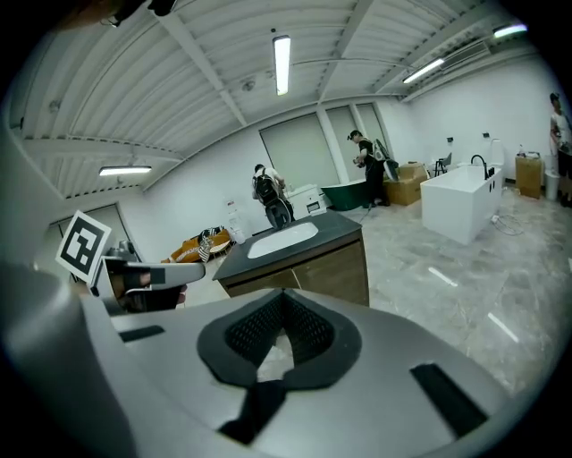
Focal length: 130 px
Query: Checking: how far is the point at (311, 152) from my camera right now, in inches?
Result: Depth: 126.2 inches.
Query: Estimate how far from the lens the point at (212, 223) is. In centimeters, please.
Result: 344.5 centimeters from the camera.
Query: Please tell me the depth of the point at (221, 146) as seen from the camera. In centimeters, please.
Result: Its depth is about 295.7 centimeters.
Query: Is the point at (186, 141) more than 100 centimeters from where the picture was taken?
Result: Yes.
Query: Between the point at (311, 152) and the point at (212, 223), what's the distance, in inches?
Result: Just about 128.6 inches.
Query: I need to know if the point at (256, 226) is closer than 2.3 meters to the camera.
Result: No.
